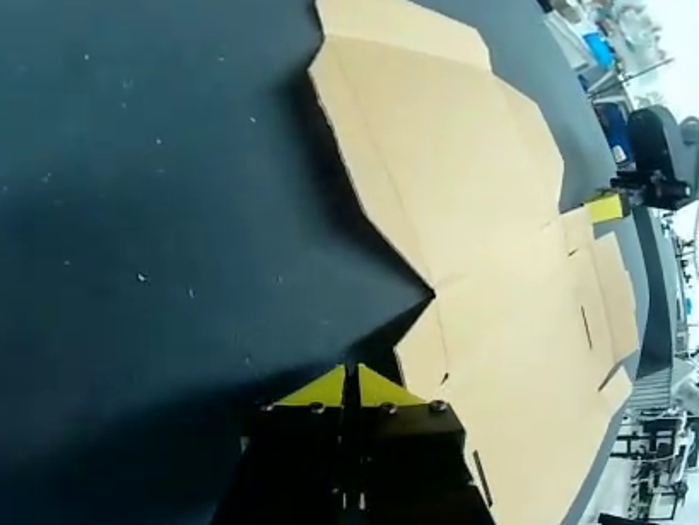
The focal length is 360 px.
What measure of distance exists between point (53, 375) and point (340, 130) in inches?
5.05

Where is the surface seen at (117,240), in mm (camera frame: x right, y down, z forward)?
(-69, -6, 91)

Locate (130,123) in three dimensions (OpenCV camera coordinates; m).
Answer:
(-0.074, -0.046, 0.098)

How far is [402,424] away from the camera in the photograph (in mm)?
77

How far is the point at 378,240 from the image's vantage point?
14.9 cm

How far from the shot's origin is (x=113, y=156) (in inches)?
3.69

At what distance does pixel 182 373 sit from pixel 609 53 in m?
2.218

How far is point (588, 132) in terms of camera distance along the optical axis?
47.0 cm

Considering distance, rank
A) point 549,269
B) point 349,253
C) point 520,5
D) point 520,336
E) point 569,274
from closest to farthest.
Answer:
1. point 349,253
2. point 520,336
3. point 549,269
4. point 569,274
5. point 520,5

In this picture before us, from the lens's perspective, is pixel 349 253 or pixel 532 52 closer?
pixel 349 253

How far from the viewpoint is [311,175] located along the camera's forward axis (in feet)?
0.450

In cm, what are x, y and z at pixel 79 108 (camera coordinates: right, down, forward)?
(-9.1, -5.0, 8.8)

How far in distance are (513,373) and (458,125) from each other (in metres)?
0.155

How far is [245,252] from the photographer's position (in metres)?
0.115

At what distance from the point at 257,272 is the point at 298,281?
0.015m

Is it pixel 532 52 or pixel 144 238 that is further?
pixel 532 52

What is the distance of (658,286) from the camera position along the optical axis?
86.3 cm

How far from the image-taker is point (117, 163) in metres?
0.094

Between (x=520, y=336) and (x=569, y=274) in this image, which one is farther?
(x=569, y=274)

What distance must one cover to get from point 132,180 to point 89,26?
2.91 inches

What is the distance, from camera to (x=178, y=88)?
110 mm

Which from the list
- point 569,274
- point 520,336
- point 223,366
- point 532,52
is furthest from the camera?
point 532,52

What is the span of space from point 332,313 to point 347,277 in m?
0.016
